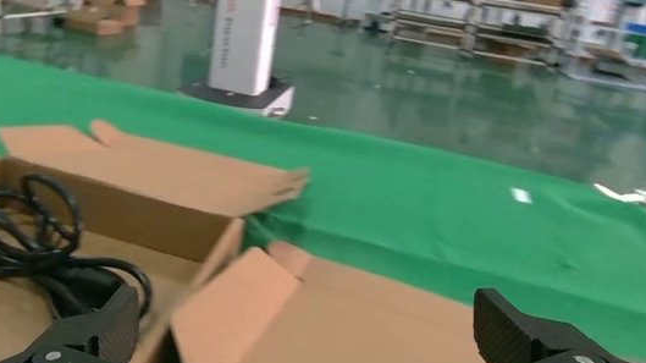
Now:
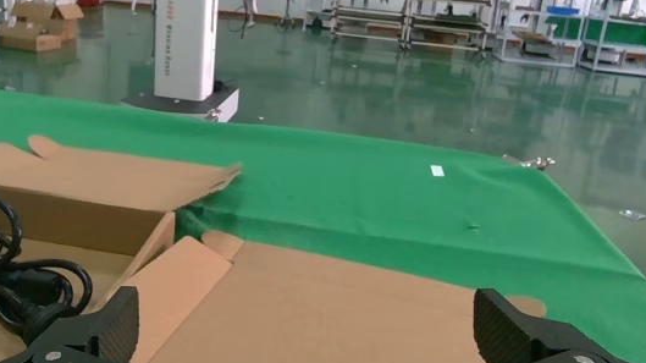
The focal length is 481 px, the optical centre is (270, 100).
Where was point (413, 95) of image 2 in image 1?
[472, 107]
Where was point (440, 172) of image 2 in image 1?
[524, 198]
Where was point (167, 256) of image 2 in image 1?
[236, 267]
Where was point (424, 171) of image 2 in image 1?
[507, 195]
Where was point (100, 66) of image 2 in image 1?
[157, 54]
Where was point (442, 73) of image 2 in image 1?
[503, 87]
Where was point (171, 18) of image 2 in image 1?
[232, 11]
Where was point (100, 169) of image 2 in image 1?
[161, 161]
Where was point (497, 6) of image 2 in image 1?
[570, 20]
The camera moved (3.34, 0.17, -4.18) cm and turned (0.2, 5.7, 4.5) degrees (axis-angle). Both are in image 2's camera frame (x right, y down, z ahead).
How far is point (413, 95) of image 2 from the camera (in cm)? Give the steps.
In image 1: (472, 107)
Lens distortion: small
With the camera's turn undone = (472, 107) rotated by (-0.2, -5.7, -4.5) degrees = (418, 95)
Shift in x = 418 - 413 = 5 px, too small to triangulate
Depth ≈ 415.4 cm
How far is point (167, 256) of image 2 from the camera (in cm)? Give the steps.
In image 1: (236, 267)
Lens distortion: small
With the camera's turn undone = (236, 267) rotated by (-0.2, -5.7, -4.5) degrees = (201, 275)
Shift in x = 201 - 167 = 34 px
Pixels from centre = 201 - 270 = -69 px
Depth = (focal length × move right - pixels from centre × move ahead) / shift = (481 × 3.34 - (-69) × (-4.18)) / 34 = (1606.54 - 288.42) / 34 = 1318.12 / 34 = 38.8 cm
